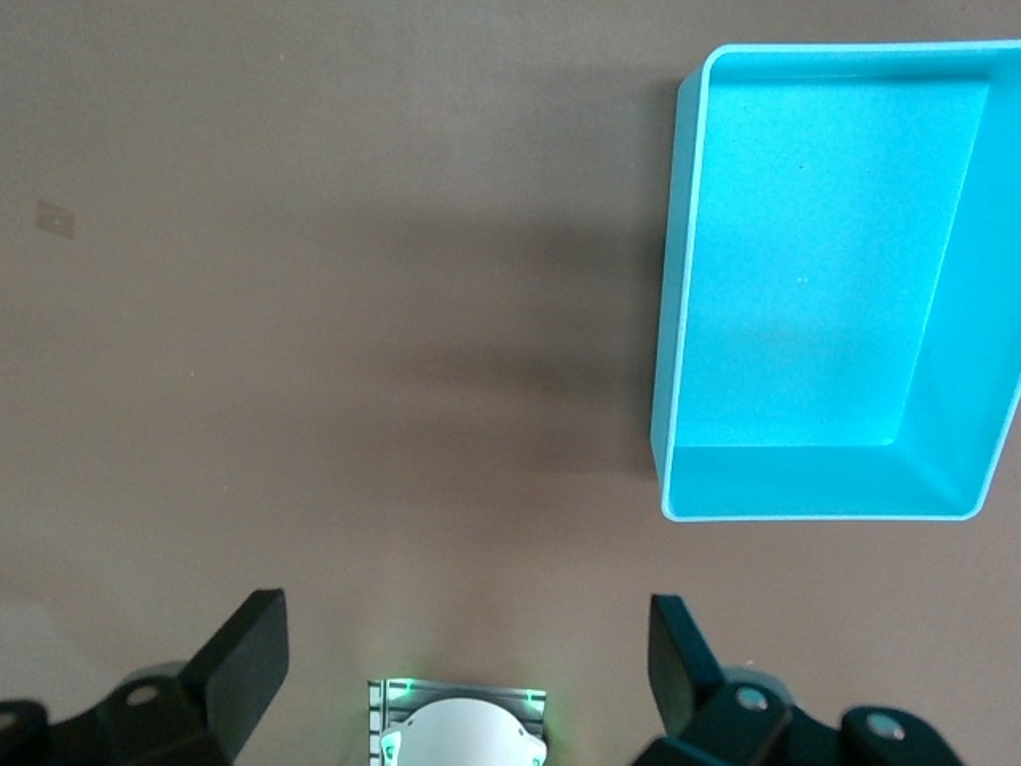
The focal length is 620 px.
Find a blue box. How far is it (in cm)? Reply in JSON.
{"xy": [830, 272], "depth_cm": 49.0}
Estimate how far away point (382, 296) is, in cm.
50.5
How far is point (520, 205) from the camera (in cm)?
47.6
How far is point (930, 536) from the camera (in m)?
0.588
